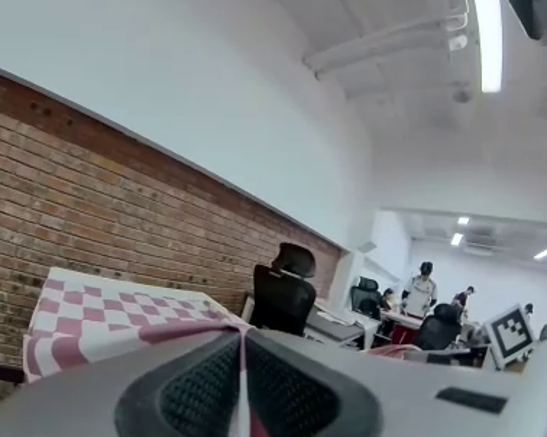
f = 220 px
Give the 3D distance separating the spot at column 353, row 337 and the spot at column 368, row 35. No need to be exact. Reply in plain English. My estimate is 7 feet.
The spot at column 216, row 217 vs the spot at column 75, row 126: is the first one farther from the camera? yes
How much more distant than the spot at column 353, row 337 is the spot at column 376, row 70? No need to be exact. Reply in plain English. Around 2 feet, I think.
